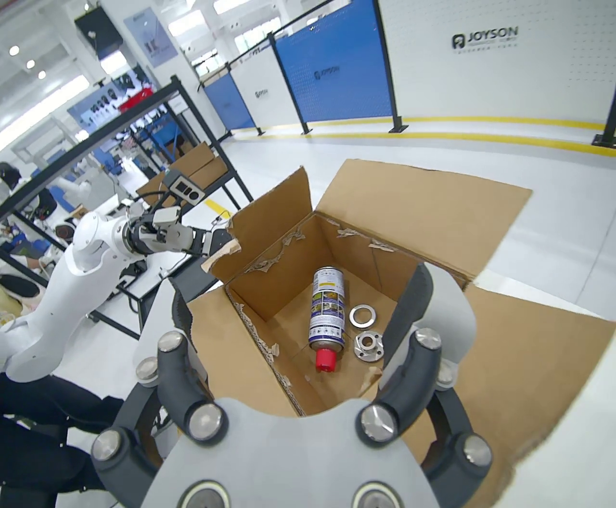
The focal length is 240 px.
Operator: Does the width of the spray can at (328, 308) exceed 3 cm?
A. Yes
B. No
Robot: A.
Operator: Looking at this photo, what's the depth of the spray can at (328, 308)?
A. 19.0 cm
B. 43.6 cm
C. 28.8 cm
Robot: B.
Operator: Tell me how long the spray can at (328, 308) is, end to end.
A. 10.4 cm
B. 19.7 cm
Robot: B.
